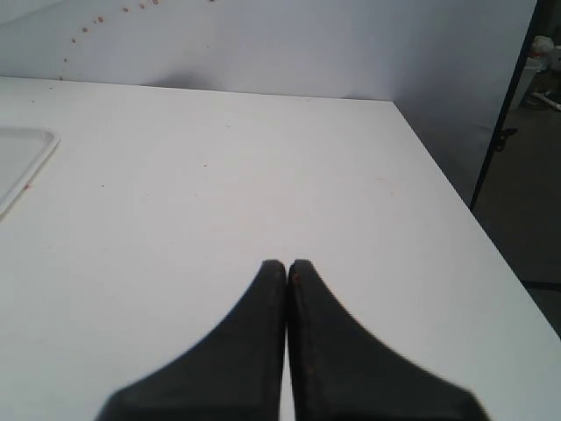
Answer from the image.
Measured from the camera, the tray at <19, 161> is 466 millimetres away.
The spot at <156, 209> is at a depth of 424 millimetres.
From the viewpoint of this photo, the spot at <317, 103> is 694 millimetres away.
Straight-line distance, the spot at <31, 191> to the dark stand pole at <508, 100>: 673 millimetres.
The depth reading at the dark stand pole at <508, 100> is 686 millimetres.
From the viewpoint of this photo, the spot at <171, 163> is 496 millimetres away.
